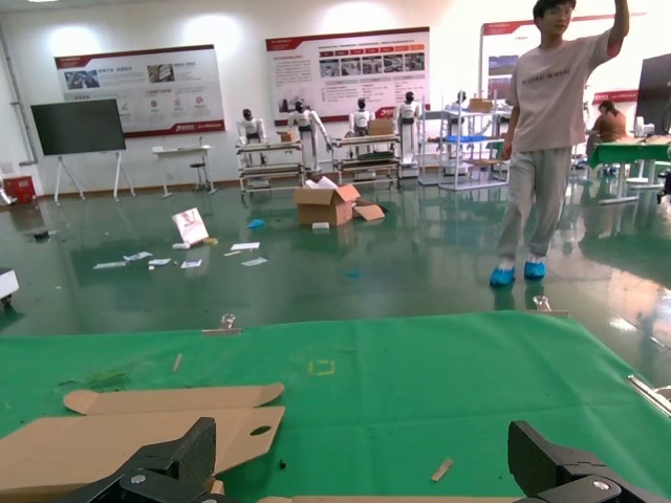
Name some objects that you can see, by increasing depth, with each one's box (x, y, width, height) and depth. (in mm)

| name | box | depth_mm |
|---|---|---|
| open cardboard box | [0, 384, 284, 119] | 429 |
| small cardboard scrap | [172, 207, 37, 39] | 4009 |
| black display screen | [31, 100, 95, 56] | 6423 |
| red box | [3, 176, 33, 27] | 6490 |
| wall poster board | [480, 14, 175, 89] | 6573 |
| wall poster board | [56, 45, 169, 92] | 6646 |
| wall poster board | [266, 27, 164, 99] | 6807 |
| white desk | [152, 145, 65, 54] | 6921 |
| white humanoid robot | [237, 109, 31, 57] | 6966 |
| white humanoid robot | [287, 101, 44, 70] | 6971 |
| white humanoid robot | [394, 91, 29, 76] | 6982 |
| white humanoid robot | [349, 97, 26, 59] | 6995 |

